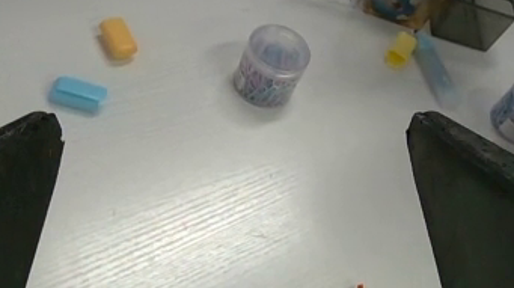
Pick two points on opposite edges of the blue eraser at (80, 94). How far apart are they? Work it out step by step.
Real size ≈ 4.3 cm
Endpoints: (52, 87), (103, 100)
Size in pixels = √((103 - 52)² + (100 - 87)²) = 53 px
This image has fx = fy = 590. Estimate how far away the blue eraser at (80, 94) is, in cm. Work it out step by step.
Distance from the camera = focal length · real size / size in pixels = 590 · 4.3 / 53 = 47.9 cm
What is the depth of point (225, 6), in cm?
62.0
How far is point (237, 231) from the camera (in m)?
0.462
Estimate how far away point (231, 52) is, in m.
0.581
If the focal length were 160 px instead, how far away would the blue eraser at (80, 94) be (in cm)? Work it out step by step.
Distance from the camera = focal length · real size / size in pixels = 160 · 4.3 / 53 = 13.0 cm
